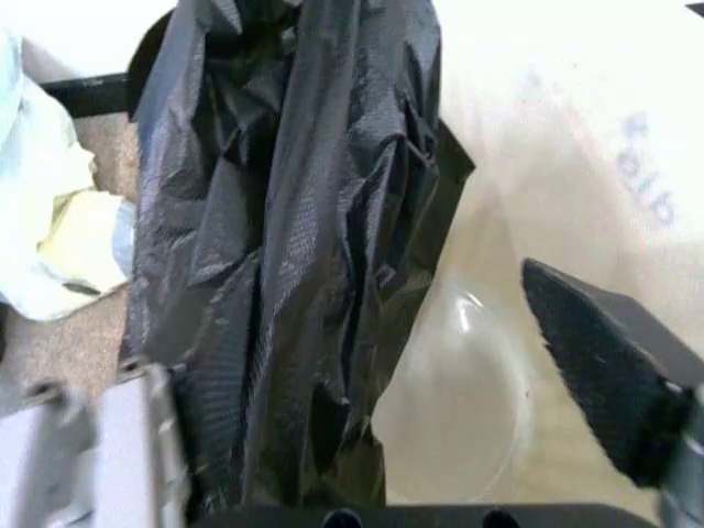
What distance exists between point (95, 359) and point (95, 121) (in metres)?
0.281

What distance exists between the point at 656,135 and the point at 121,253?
19.59 inches

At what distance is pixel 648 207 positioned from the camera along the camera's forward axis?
6.52 inches

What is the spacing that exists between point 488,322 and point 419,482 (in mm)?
136

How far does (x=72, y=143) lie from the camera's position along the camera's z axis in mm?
468

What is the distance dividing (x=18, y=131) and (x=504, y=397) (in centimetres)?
59.3

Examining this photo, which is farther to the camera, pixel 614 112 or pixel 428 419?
pixel 428 419

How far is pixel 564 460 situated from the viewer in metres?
0.330

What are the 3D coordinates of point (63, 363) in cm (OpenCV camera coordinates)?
(-36.3, 9.2, 44.7)

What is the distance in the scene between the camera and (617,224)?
184mm

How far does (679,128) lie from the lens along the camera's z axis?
14.1 centimetres

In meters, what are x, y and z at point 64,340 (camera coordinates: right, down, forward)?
(-0.368, 0.071, 0.455)

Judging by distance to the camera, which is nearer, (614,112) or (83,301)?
(614,112)

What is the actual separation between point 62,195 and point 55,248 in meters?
0.058

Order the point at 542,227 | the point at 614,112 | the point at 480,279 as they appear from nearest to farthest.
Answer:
1. the point at 614,112
2. the point at 542,227
3. the point at 480,279

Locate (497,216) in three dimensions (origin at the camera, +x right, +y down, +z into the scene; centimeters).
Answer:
(10.7, -2.8, 25.6)

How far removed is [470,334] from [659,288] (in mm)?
186

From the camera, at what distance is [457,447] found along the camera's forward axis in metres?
0.349

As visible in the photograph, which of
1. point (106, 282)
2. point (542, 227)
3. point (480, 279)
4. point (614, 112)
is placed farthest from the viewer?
point (106, 282)

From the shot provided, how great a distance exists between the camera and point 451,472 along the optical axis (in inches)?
13.73

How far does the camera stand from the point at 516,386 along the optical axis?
34.3cm

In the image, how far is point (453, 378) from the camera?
353 mm

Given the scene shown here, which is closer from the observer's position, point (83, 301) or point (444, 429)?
point (444, 429)
